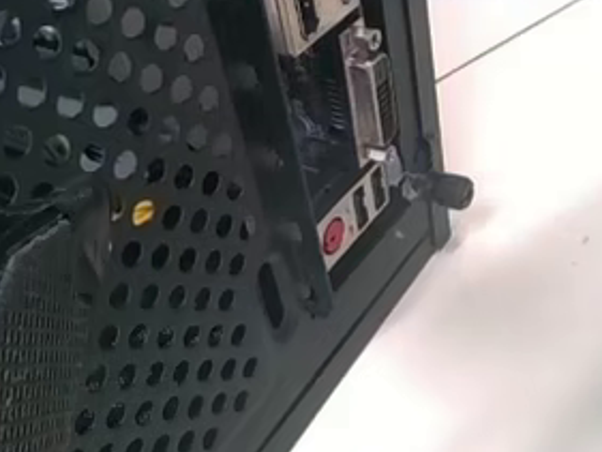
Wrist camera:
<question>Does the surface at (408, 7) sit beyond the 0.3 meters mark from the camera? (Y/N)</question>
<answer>N</answer>
